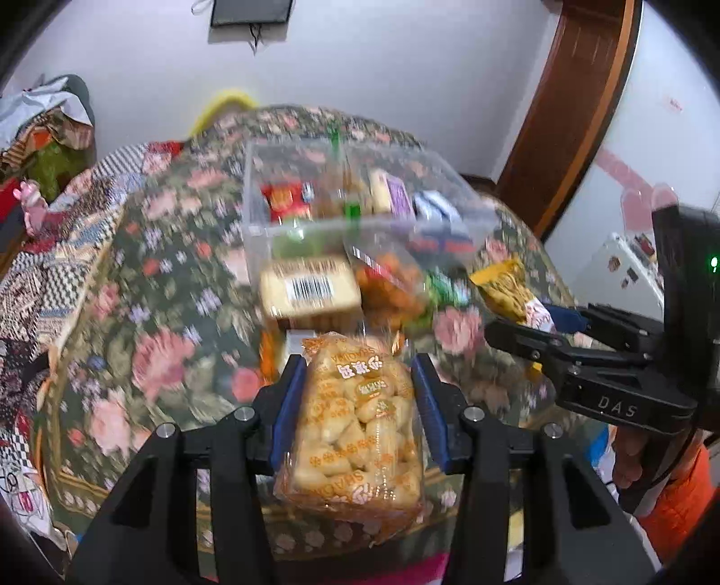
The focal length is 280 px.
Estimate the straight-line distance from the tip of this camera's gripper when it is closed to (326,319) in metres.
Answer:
0.079

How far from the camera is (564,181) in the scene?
39.35 inches

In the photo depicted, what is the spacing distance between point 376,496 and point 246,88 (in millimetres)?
1679

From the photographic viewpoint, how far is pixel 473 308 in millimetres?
276

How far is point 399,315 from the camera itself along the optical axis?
0.220m

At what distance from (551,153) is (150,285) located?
90.98 inches

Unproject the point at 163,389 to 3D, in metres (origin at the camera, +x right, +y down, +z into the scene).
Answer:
(-0.142, 0.071, 0.152)

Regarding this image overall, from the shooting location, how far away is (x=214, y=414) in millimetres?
152

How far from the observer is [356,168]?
0.330 meters

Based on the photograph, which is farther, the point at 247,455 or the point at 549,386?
the point at 549,386

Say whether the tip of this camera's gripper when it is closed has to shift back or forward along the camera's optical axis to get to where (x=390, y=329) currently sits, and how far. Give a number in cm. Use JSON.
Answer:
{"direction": "forward", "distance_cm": 9.5}

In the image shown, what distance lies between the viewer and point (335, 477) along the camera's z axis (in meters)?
0.078

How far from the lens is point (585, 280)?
747mm

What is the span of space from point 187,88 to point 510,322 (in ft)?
5.547

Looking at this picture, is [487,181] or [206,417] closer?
[206,417]

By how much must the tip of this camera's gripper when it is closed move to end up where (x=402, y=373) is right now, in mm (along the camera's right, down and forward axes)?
(18, 1, -16)

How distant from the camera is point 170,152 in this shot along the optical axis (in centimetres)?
71.3

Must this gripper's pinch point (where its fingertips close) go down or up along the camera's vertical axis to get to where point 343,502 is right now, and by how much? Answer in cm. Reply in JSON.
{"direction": "down", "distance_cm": 3.6}

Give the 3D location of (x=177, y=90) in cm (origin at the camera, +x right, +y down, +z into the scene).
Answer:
(-97.4, -106.5, 92.2)

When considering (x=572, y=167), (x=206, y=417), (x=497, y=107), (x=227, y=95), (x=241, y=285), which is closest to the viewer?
(x=206, y=417)

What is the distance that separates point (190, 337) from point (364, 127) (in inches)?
29.51

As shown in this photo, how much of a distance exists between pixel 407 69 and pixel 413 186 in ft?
5.029

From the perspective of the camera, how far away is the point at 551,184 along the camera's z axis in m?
1.572

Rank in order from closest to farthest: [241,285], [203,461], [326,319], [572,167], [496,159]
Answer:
[203,461] < [326,319] < [241,285] < [572,167] < [496,159]

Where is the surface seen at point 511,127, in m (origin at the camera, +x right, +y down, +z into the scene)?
(1.285, -1.400, 1.802)

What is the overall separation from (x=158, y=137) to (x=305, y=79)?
90.1cm
